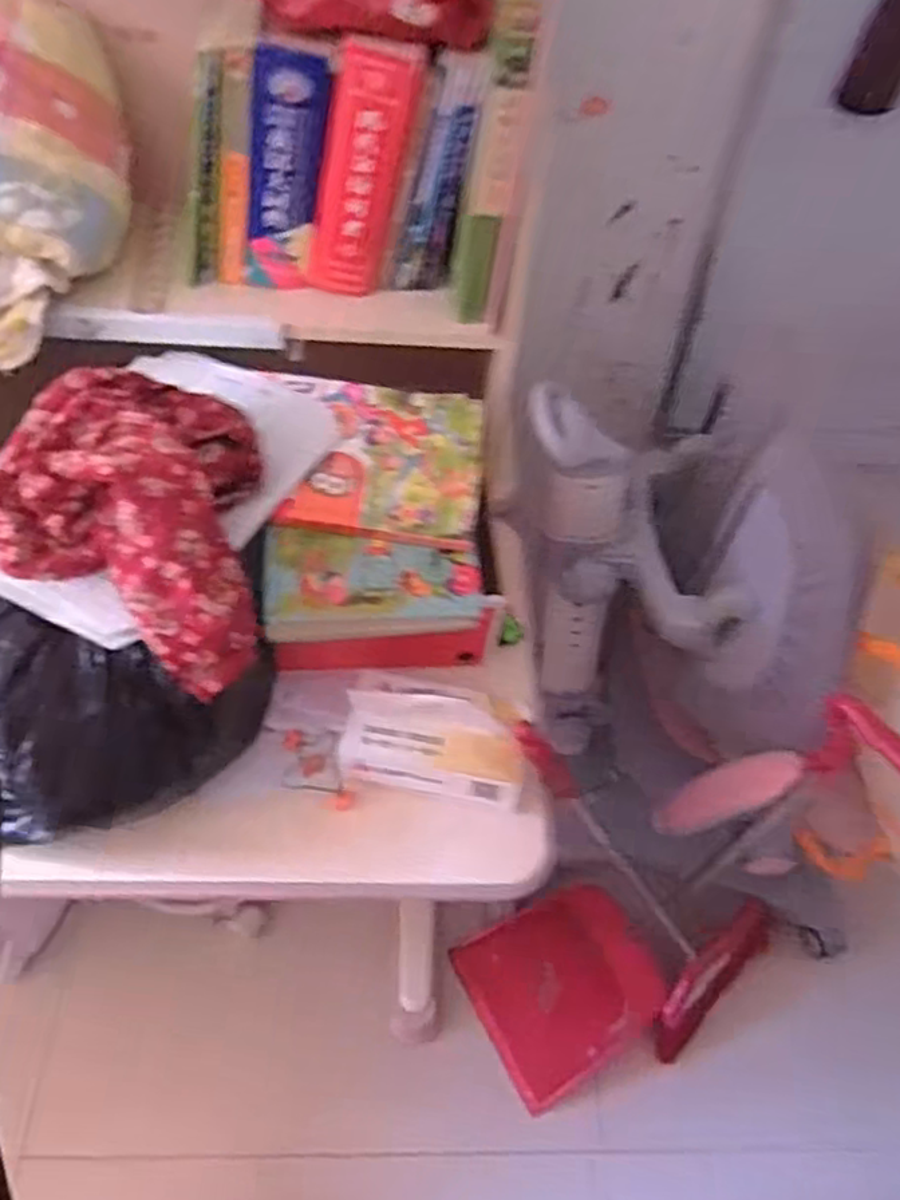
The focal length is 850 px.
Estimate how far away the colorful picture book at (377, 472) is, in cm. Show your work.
Endpoints: (272, 518), (477, 518)
True span ≈ 18.6 cm
Span in pixels = 477 − 272 = 205 px
Depth = focal length × true span / span in pixels = 850 × 18.6 / 205 = 77.1 cm
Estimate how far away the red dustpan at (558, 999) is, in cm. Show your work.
Endpoints: (488, 1037), (644, 943)
True span ≈ 26.8 cm
Span in pixels = √((644 − 488)² + (1037 − 943)²) = 182 px
Depth = focal length × true span / span in pixels = 850 × 26.8 / 182 = 125.2 cm
